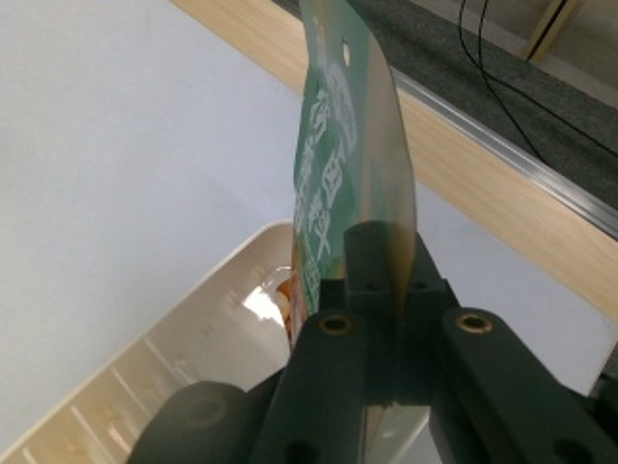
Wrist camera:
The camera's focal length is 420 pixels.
1. Let me know the depth of the tray at x=172, y=356. Use m.
0.269 meters
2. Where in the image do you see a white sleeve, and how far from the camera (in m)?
not in frame
3. Can you tell how far the point at x=499, y=147 is from the camera in m?
1.175 meters
4. what depth is the point at x=217, y=132 at
Use m.
0.373 meters
